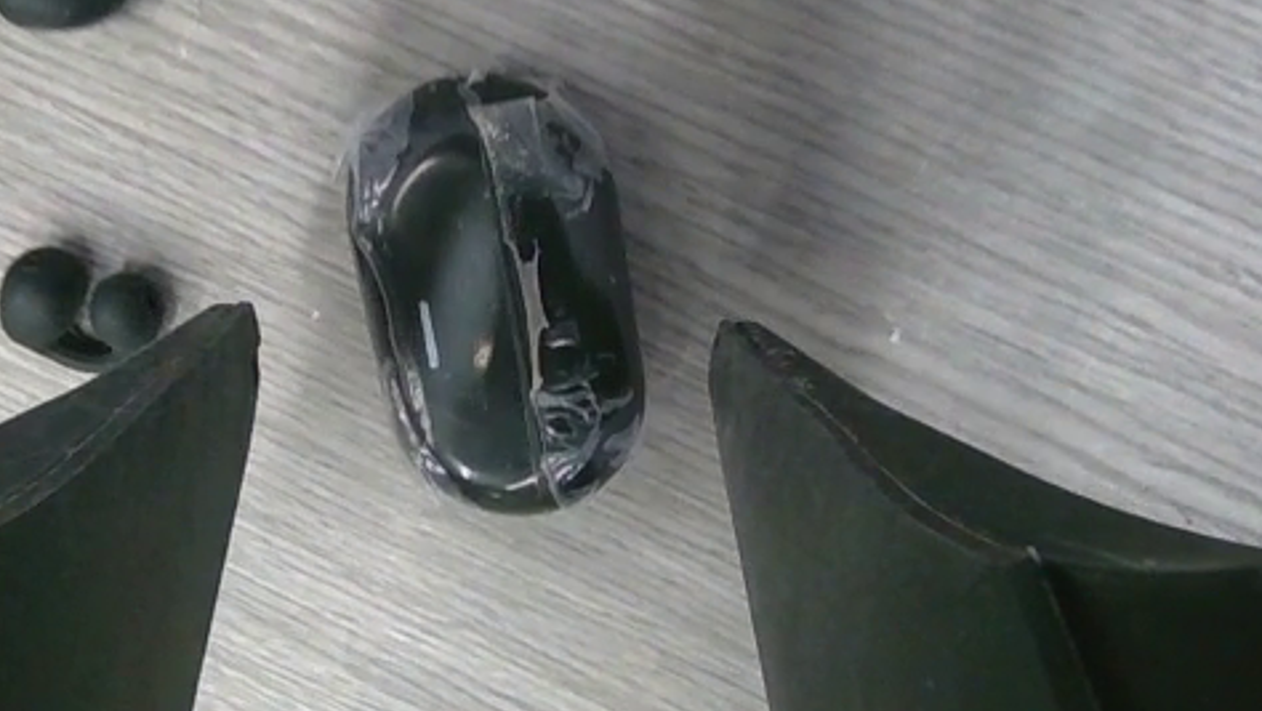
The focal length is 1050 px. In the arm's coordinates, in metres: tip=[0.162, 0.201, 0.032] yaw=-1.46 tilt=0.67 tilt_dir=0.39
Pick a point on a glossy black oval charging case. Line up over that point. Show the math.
Glossy black oval charging case: at (491, 288)
Spot straight below the gripper: (479, 353)
Gap right in the image ≈ 0.007 m
Gap up in the image ≈ 0.016 m
Image right, in the arm's axes = (cos(yaw), sin(yaw)) = (cos(-1.46), sin(-1.46)) = (0.111, -0.994)
Image up, in the arm's axes = (-sin(yaw), cos(yaw)) = (0.994, 0.111)
Move = gap right · image right + gap up · image up = 0.007 · (0.111, -0.994) + 0.016 · (0.994, 0.111) = (0.017, -0.005) m
Goal = tip + move = (0.162, 0.201) + (0.017, -0.005) = (0.179, 0.196) m
Distance to move = √(0.017² + (-0.005)²) = 0.018 m
Already lined up (within 0.02 m)? 0.018 < 0.02, so yes
